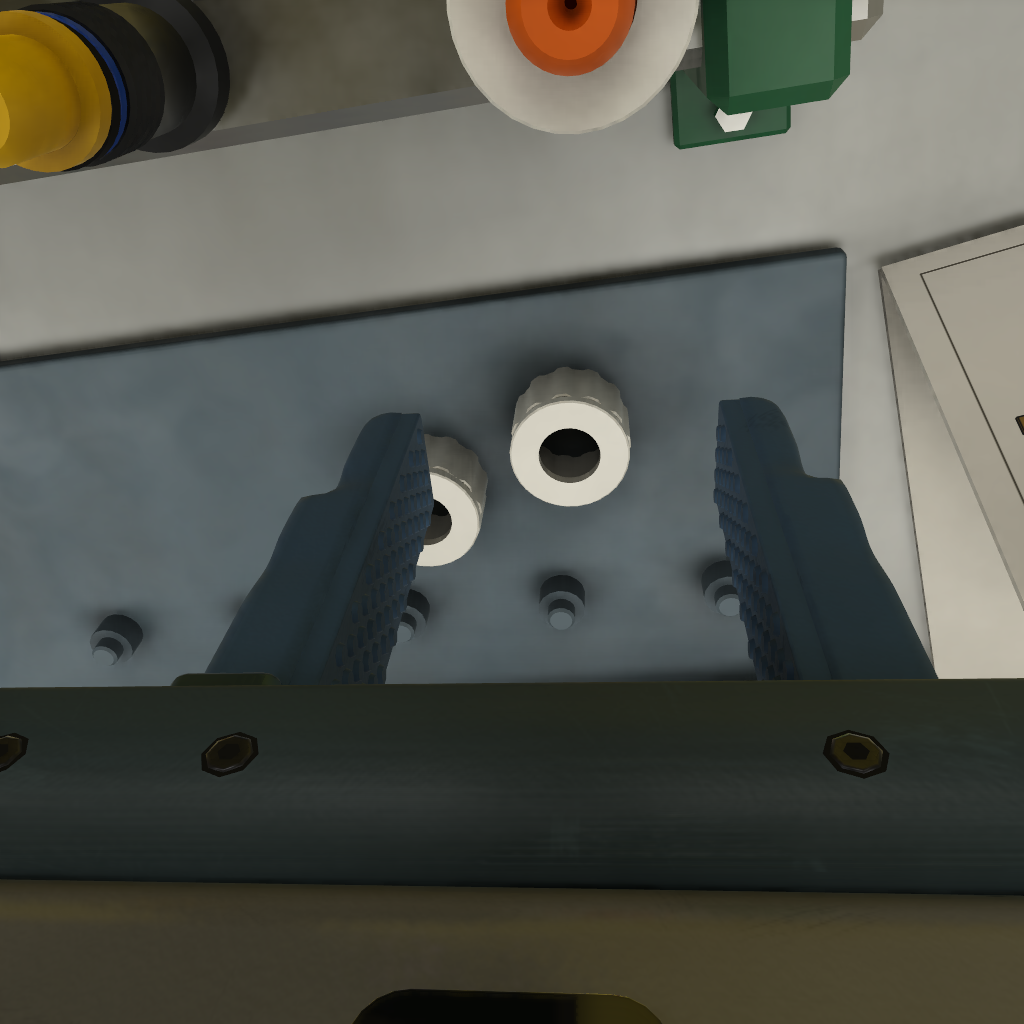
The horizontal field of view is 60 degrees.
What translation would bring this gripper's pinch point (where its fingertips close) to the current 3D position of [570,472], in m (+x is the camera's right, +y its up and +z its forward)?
(0.009, 0.002, 0.129)

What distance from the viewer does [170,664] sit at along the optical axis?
1.206ft

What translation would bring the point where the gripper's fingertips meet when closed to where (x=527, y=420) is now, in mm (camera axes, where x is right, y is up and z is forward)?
(-6, 17, 105)

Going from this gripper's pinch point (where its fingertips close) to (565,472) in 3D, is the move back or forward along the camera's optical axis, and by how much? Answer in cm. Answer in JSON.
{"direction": "forward", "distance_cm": 12.9}

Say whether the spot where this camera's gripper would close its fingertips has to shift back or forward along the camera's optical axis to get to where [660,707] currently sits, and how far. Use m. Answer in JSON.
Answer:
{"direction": "back", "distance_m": 0.089}

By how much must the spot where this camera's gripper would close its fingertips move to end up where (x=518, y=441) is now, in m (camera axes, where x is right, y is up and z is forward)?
(-0.009, 0.011, 0.109)

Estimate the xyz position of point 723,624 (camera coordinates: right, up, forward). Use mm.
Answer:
(80, -43, 336)

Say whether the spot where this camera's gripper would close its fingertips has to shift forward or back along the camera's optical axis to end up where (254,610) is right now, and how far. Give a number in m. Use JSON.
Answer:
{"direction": "back", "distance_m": 0.051}

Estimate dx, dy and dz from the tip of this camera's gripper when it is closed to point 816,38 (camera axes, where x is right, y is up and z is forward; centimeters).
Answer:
(4.8, 8.0, 0.7)

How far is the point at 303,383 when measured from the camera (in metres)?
0.296

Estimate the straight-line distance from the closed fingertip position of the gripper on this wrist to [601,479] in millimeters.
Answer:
115

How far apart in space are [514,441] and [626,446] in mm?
34

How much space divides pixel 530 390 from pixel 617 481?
0.132 ft

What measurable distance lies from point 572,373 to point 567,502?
0.041m

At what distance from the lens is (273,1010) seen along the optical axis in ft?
0.178

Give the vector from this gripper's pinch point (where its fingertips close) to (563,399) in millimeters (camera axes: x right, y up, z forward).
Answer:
(5, 23, 102)

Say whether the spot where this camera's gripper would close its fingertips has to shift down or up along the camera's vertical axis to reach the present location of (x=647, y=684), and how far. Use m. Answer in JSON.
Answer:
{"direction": "down", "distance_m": 0.026}

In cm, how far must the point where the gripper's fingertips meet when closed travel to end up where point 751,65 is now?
8.5

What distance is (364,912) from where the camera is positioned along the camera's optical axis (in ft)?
0.196

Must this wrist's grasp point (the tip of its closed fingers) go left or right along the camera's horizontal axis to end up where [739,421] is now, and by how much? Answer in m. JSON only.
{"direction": "right", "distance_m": 0.027}
